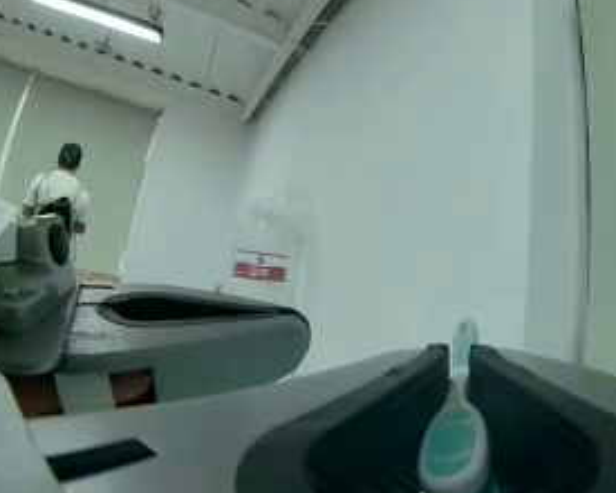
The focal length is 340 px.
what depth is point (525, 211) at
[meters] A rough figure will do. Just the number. 0.44
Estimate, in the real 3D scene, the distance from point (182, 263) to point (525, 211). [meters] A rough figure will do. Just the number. 4.12
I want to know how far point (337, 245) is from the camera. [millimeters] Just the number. 1134
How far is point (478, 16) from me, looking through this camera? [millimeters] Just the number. 618
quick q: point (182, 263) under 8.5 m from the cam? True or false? True.
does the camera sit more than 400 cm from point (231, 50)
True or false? False.
